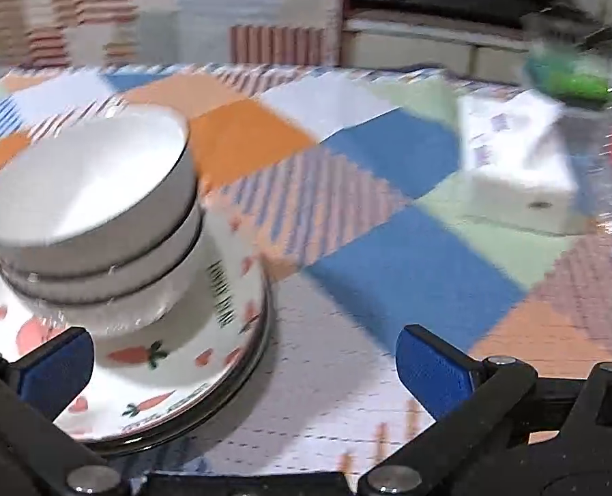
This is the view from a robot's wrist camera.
Seen from the camera, of pixel (502, 178) and pixel (175, 261) the further one is pixel (502, 178).
Seen from the camera, of pixel (370, 248) and pixel (16, 293) the further one is pixel (370, 248).
Seen from the camera, of pixel (473, 133) and pixel (471, 451) the further one is pixel (473, 133).
The camera is separated from pixel (456, 139) by 0.50 m.
Pixel (473, 133) and pixel (370, 248) sit about 0.14 m from each other.
